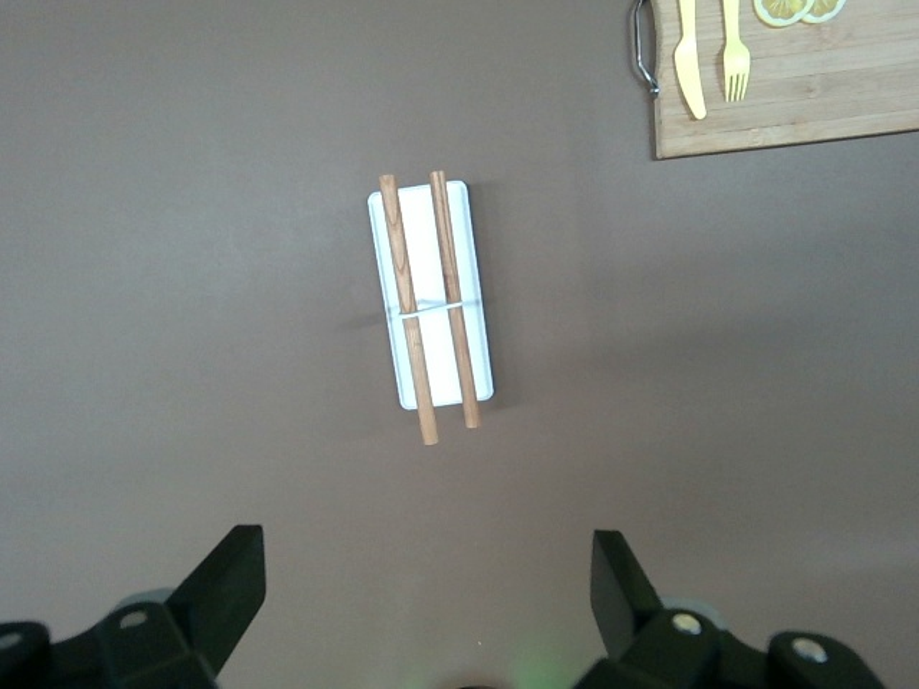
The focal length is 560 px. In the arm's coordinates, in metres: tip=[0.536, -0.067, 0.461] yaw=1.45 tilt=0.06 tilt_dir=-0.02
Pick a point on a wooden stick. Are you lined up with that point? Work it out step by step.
Wooden stick: at (438, 185)
Spot straight below the gripper: (451, 351)
Error right in the image ≈ -0.008 m
Error up in the image ≈ 0.157 m
Image right, in the arm's axes = (cos(yaw), sin(yaw)) = (cos(1.45), sin(1.45)) = (0.121, 0.993)
Image up, in the arm's axes = (-sin(yaw), cos(yaw)) = (-0.993, 0.121)
Move = error right * image right + error up * image up = -0.008 * (0.121, 0.993) + 0.157 * (-0.993, 0.121) = (-0.157, 0.011) m
New position = tip + move = (0.536, -0.067) + (-0.157, 0.011) = (0.379, -0.056) m
Distance to move = sqrt((-0.157)^2 + 0.011^2) = 0.157 m
Lined up (within 0.02 m)? 0.157 >= 0.02, so no
